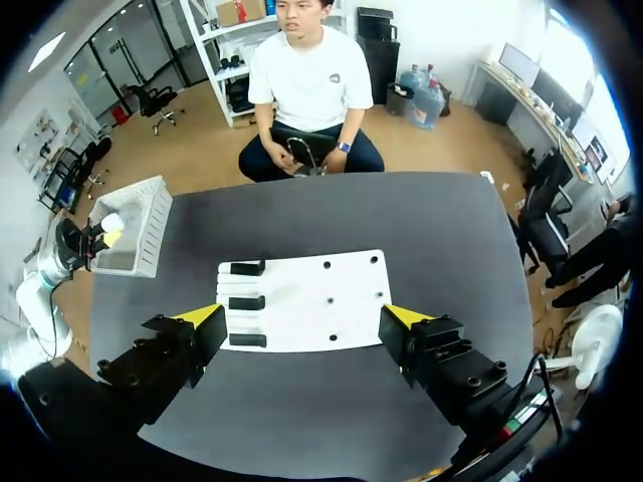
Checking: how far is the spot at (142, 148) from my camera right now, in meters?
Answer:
1.932 m
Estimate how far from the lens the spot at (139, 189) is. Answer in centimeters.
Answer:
42.0 cm
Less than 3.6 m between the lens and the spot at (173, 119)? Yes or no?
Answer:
Yes
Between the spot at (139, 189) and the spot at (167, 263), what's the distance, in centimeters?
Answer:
23.1 cm
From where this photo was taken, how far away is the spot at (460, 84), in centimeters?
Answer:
158.3 cm
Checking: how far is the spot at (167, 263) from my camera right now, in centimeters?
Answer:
39.1 cm
